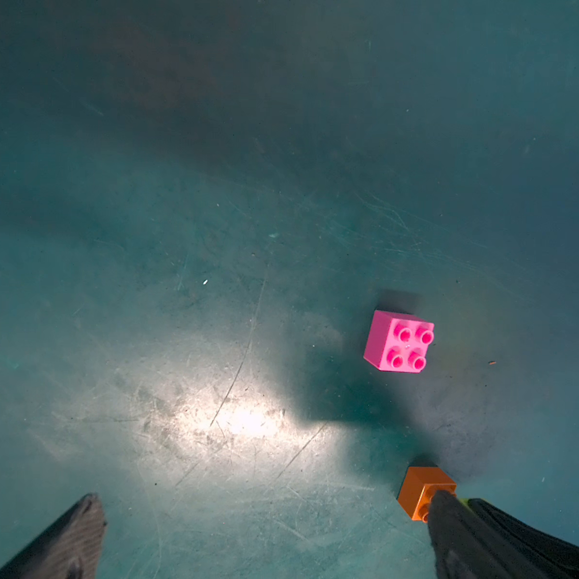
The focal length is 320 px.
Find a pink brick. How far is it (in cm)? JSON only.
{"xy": [402, 336], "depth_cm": 20.1}
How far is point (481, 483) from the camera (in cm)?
28.9
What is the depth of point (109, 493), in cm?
19.8
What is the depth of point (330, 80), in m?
0.166
